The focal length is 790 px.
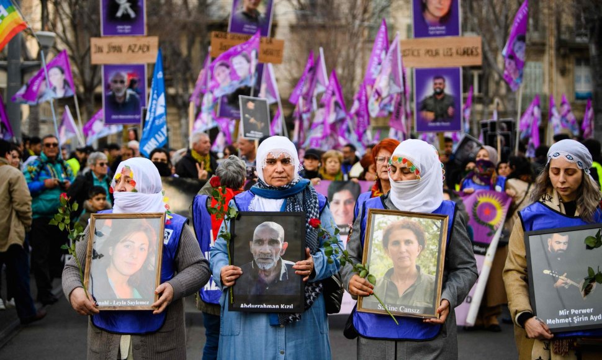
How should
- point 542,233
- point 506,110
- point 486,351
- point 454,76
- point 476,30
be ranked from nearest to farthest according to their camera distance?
point 542,233
point 486,351
point 454,76
point 476,30
point 506,110

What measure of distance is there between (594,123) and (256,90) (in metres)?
10.9

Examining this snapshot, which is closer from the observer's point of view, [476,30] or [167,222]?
[167,222]

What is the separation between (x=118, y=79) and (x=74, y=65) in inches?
1210

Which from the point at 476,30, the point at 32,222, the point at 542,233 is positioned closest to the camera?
the point at 542,233

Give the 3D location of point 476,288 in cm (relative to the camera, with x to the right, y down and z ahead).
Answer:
(191, 118, 855)

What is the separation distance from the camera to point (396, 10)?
4175cm

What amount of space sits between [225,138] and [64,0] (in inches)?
404

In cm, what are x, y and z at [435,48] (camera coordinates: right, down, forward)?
(224, -220, 1312)

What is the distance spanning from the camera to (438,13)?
13.4 meters

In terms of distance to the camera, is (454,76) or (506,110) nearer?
(454,76)

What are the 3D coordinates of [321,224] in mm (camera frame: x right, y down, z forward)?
(111, 237, 4203)

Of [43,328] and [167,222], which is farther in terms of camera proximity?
[43,328]

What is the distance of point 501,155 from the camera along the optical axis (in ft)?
47.7

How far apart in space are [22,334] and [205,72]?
1199 cm

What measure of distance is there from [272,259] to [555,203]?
154 cm

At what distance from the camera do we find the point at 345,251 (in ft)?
12.5

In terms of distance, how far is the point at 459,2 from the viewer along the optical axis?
531 inches

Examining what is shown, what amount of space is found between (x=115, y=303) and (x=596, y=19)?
18.4m

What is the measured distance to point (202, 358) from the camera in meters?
6.06

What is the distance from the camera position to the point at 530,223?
4180mm

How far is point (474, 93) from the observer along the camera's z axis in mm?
49812

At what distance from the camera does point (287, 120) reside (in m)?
48.8
